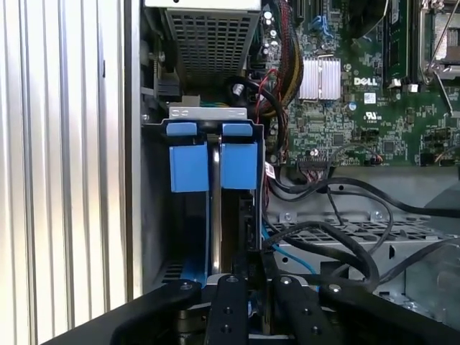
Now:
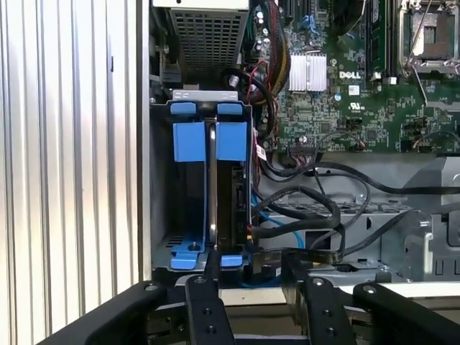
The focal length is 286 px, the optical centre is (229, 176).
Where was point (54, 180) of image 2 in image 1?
[41, 198]
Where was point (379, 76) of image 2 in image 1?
[398, 83]
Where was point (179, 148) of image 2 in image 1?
[177, 176]
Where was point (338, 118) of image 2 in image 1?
[352, 129]
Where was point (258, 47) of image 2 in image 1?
[265, 51]
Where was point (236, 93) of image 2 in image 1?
[244, 109]
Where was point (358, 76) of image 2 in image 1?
[374, 83]
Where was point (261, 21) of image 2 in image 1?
[268, 22]
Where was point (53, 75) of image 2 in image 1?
[39, 82]
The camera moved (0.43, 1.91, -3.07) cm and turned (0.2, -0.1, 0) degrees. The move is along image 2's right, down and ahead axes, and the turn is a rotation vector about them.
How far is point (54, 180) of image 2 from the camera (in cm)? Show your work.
Match in image 1: (41, 198)
Lens distortion: small
Corrected for the turn = (41, 198) rotated by (-0.2, 0.1, 0) degrees = (42, 199)
Disparity in y = 199 - 180 = 19 px
Pixels from centre = 199 - 176 = 23 px
Depth = (focal length · move down - pixels from centre · move ahead) / disparity = (286 · 1.91 - 23 · (-3.07)) / 19 = (546.26 - (-70.61)) / 19 = 616.87 / 19 = 32.5 cm
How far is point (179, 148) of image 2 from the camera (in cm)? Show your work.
Match in image 1: (177, 176)
Lens distortion: small
Corrected for the turn = (177, 176) rotated by (-0.2, 0.1, 0) degrees = (178, 177)
Disparity in y = 177 - 148 = 29 px
Pixels from centre = 177 - 176 = 1 px
Depth = (focal length · move down - pixels from centre · move ahead) / disparity = (286 · 1.91 - 1 · (-3.07)) / 29 = (546.26 - (-3.07)) / 29 = 549.33 / 29 = 18.9 cm
